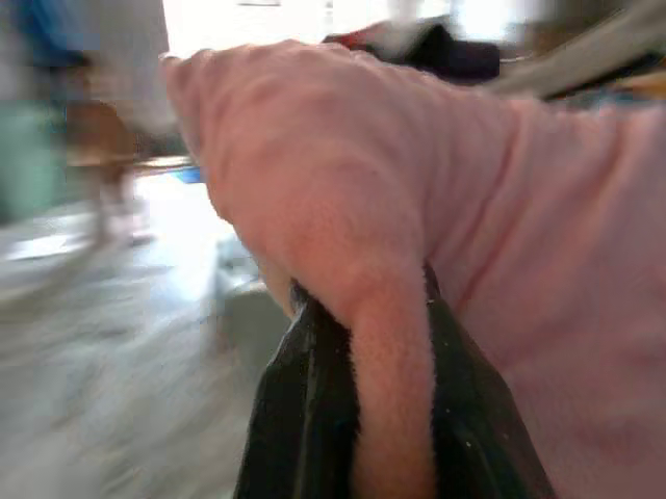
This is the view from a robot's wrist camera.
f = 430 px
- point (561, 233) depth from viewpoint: 10.8 centimetres
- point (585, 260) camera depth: 10.3 centimetres
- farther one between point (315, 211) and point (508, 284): point (508, 284)
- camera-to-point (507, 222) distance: 11.1 centimetres
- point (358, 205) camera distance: 6.6 centimetres
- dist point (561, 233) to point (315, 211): 7.3 centimetres
